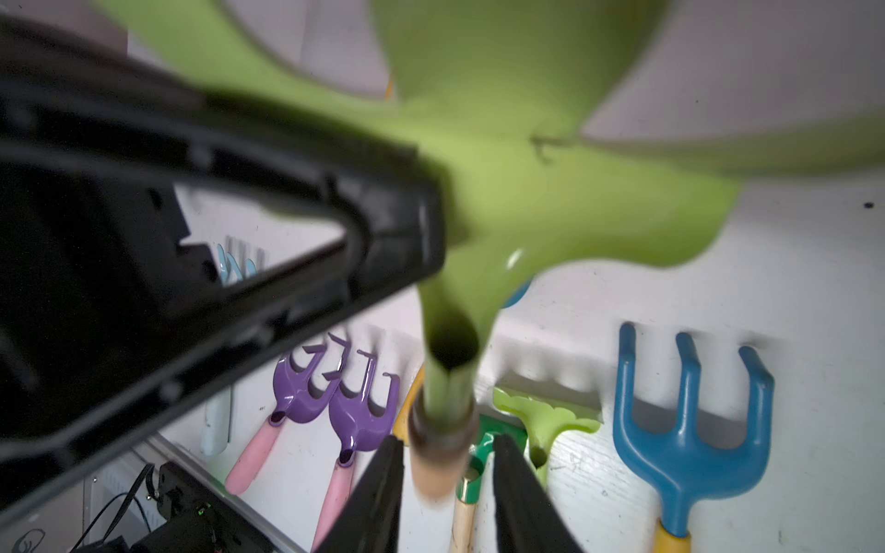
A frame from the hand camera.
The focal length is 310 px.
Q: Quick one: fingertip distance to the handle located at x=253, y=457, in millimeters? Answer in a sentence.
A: The distance separating the handle located at x=253, y=457 from the fingertips is 328 millimeters.
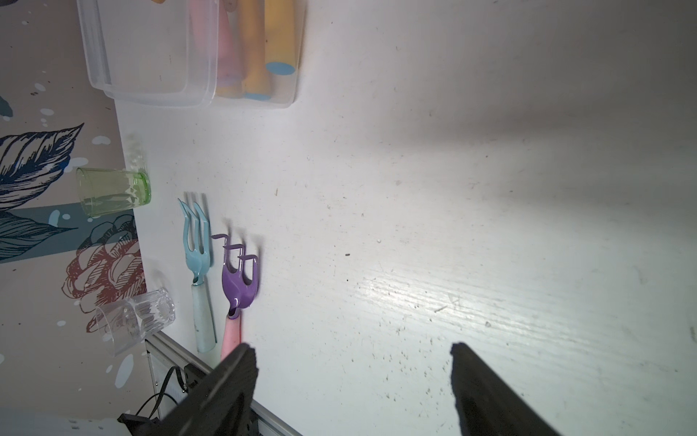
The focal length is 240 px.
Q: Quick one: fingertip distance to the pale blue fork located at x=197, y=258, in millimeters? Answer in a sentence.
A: The distance separating the pale blue fork located at x=197, y=258 from the fingertips is 347 millimeters.
